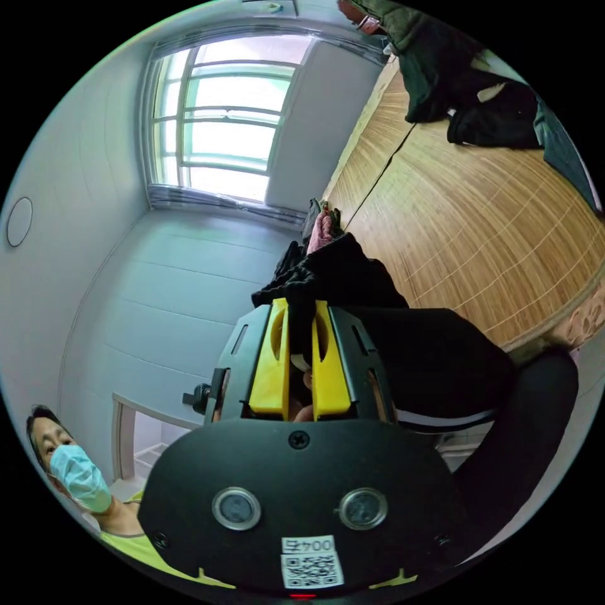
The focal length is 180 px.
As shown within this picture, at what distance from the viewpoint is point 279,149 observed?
2104 millimetres

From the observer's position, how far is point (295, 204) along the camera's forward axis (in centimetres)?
308.4
